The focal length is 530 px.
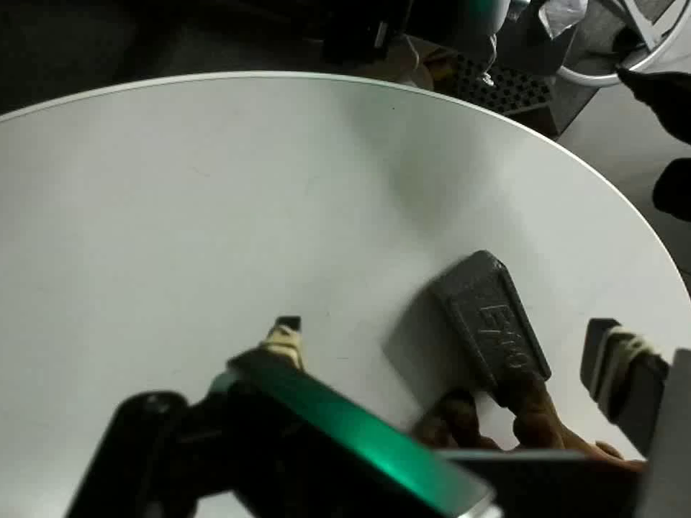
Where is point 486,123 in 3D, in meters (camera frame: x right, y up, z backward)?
(0.093, 0.090, -0.350)

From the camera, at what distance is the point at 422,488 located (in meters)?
0.074

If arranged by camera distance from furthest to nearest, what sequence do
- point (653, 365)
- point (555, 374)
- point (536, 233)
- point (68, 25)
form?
point (68, 25) → point (555, 374) → point (536, 233) → point (653, 365)

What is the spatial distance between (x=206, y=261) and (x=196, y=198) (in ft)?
0.137

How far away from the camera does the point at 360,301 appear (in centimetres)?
37.8

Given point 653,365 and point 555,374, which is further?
point 555,374

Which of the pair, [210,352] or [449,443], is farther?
[449,443]

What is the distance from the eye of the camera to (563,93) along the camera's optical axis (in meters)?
1.290

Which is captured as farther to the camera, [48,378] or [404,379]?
[404,379]

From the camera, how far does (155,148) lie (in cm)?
30.2

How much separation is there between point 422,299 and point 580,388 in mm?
195

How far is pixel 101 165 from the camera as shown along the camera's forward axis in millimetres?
298

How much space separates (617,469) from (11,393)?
1.184 feet

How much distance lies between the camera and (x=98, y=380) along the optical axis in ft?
1.144

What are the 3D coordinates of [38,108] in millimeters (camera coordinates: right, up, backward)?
(-163, 80, -281)

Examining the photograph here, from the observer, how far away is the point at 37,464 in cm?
36.0

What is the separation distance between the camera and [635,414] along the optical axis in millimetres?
135

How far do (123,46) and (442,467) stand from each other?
1145 mm

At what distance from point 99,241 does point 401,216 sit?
0.626 feet

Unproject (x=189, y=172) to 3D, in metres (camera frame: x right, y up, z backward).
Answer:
(-0.092, 0.051, -0.312)

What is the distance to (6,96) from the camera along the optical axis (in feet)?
3.334

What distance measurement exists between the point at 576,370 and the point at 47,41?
3.512ft

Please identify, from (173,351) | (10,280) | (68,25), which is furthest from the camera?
(68,25)
